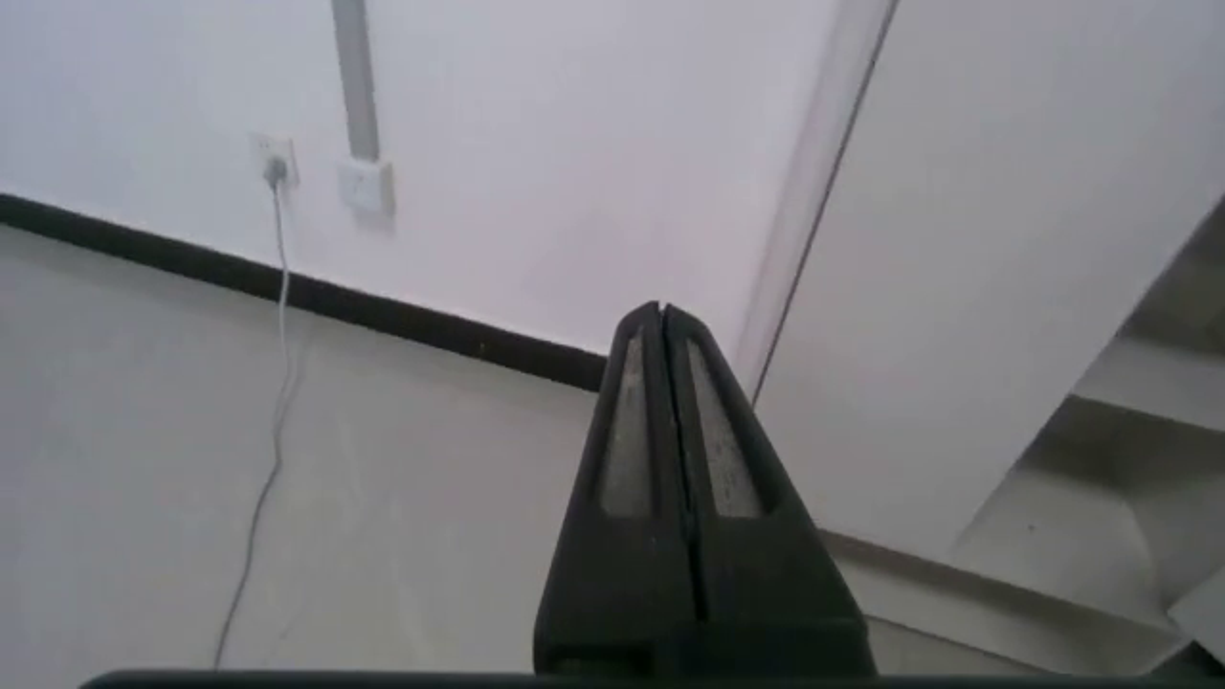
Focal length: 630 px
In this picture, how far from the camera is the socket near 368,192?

63.5 centimeters

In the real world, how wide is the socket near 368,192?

5.6 centimeters

